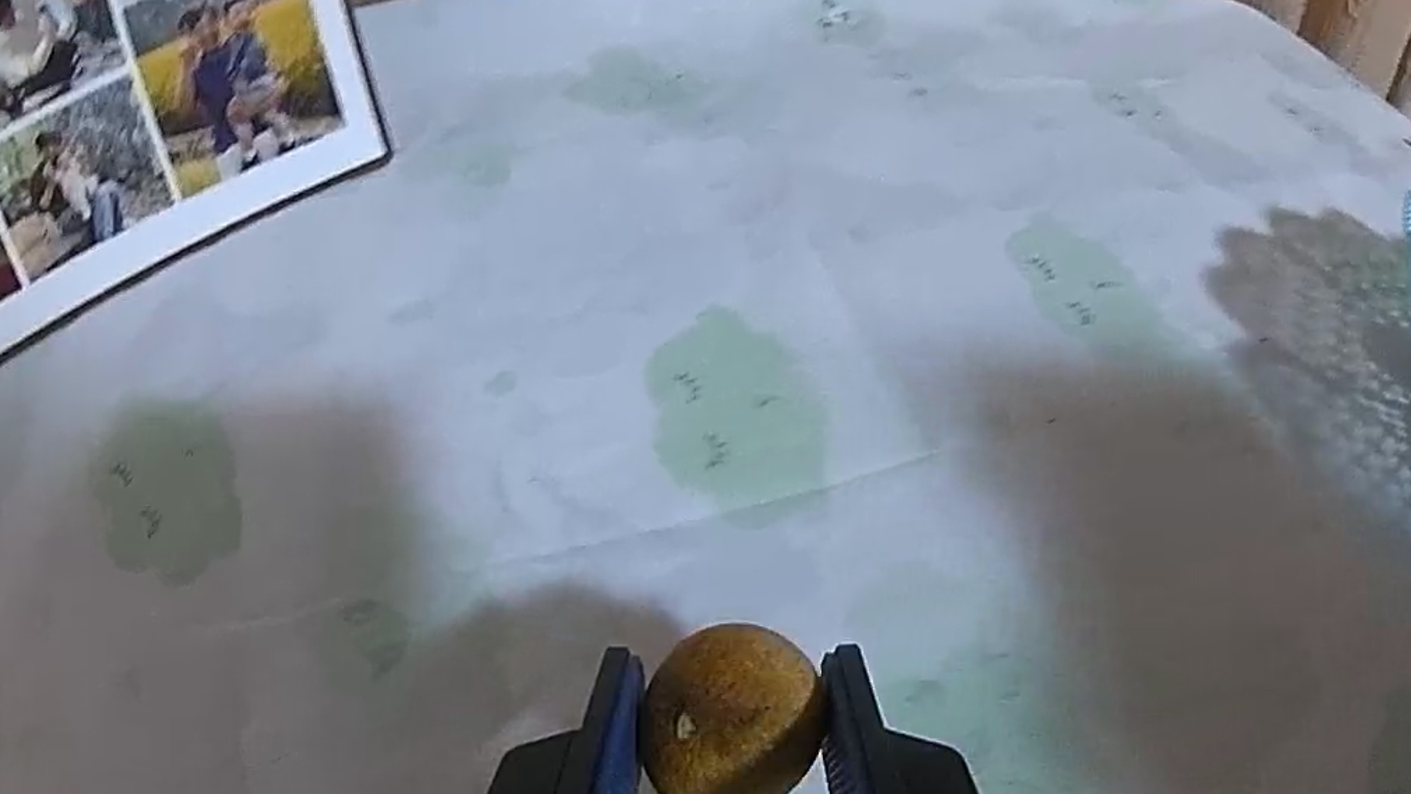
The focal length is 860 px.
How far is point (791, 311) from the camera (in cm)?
23.9
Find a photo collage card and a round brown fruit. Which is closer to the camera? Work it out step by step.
Photo collage card: at (139, 69), depth ≈ 21.9 cm
Round brown fruit: at (736, 701), depth ≈ 10.7 cm
Compare the depths: 10.7 < 21.9
Answer: round brown fruit
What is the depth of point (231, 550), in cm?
18.1
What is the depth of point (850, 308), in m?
0.240
